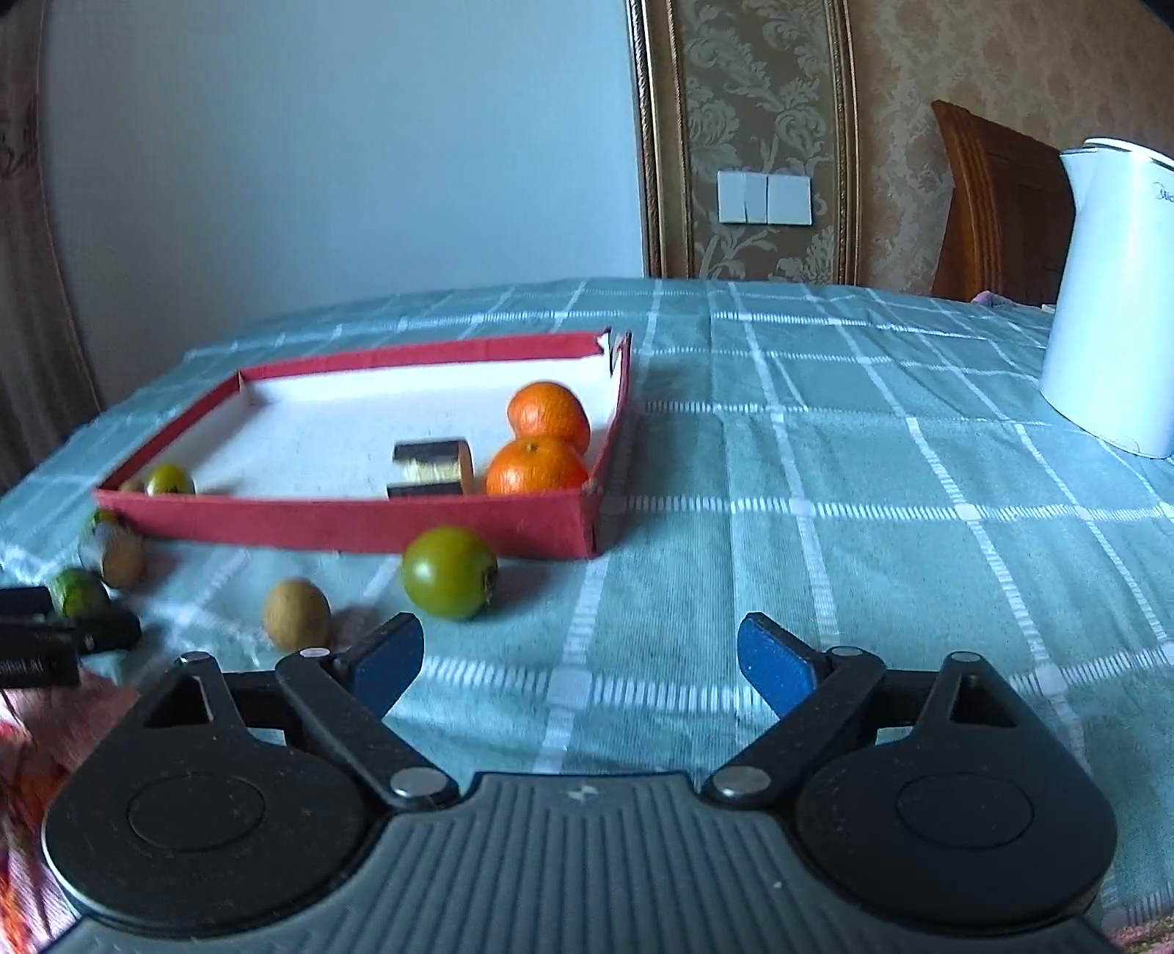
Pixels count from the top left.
width of the round fruit @ column 450, row 568?
A) 2.0 cm
B) 1.2 cm
C) 0.7 cm
D) 3.5 cm
=> D
How distant is the orange @ column 544, row 409 from the round fruit @ column 450, row 568?
A) 4.8 cm
B) 2.3 cm
C) 10.0 cm
D) 20.8 cm
=> C
